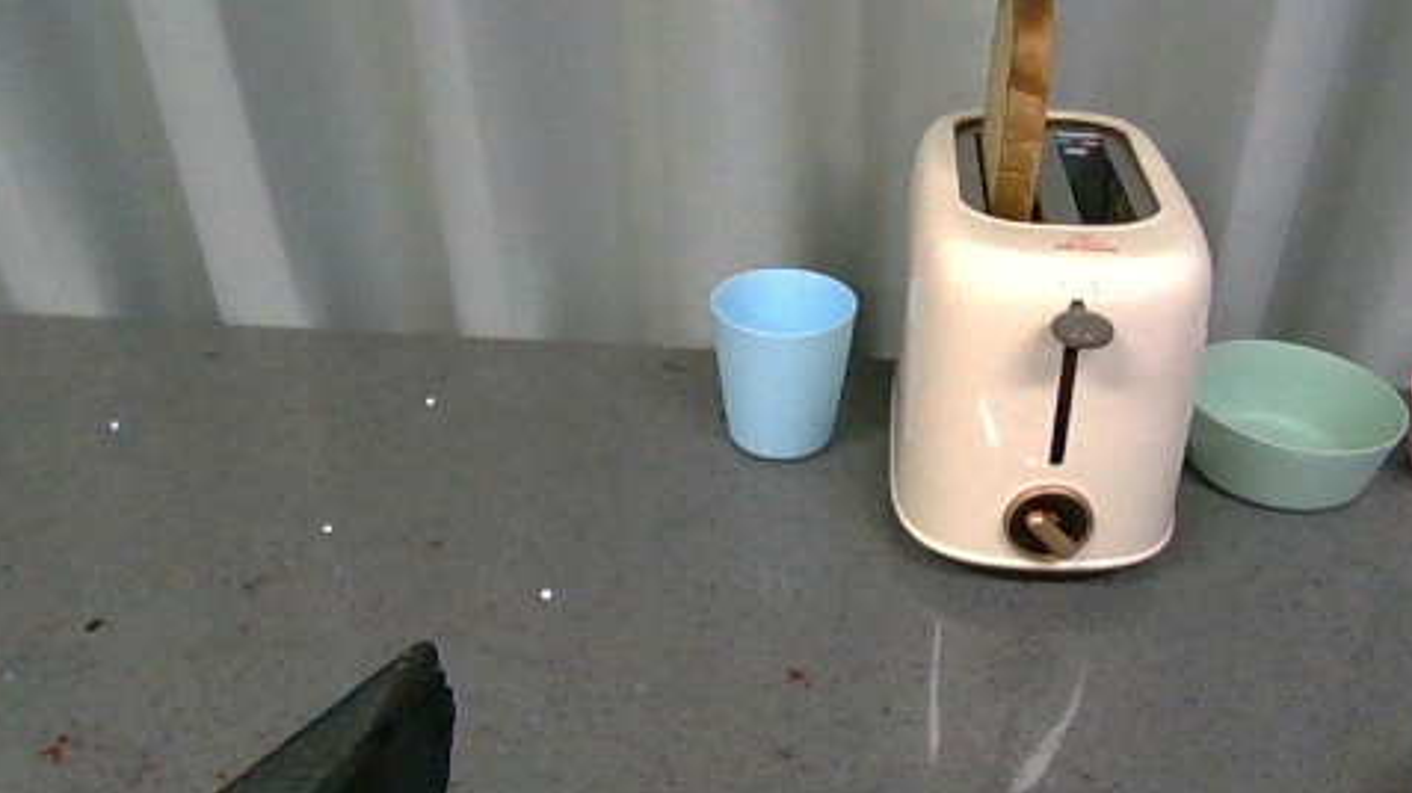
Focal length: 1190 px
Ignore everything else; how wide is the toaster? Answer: About 12.7 centimetres across.
